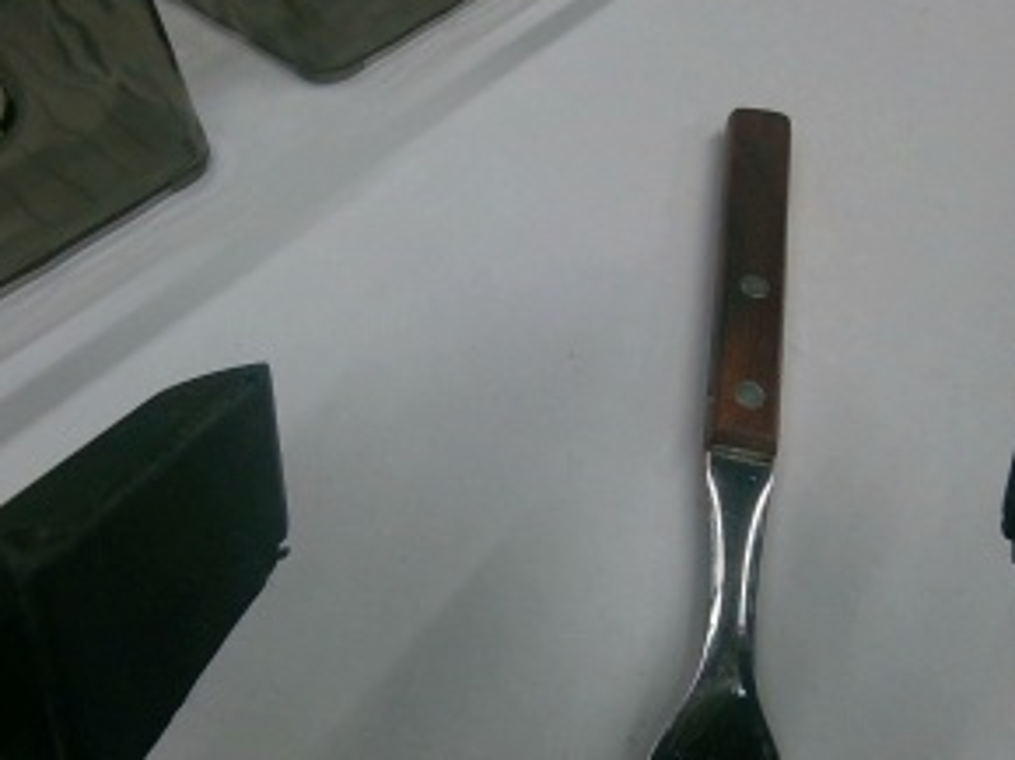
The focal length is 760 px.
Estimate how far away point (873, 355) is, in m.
0.161
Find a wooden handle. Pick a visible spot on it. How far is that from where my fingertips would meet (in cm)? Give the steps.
Where the fingertips would meet: at (643, 383), depth ~ 11.2 cm
Wooden handle: at (750, 285), depth ~ 15.8 cm
Forward = object depth - fingertip depth = 15.8 - 11.2 = 4.6 cm
Right of the fingertips ~ 2.7 cm
Down from the fingertips ~ -1.8 cm
Straight-line distance = sqrt(forward**2 + right**2 + down**2) = sqrt(4.6**2 + 2.7**2 + (-1.8)**2) = 5.6 cm
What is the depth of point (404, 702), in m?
0.116
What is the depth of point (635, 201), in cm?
18.4
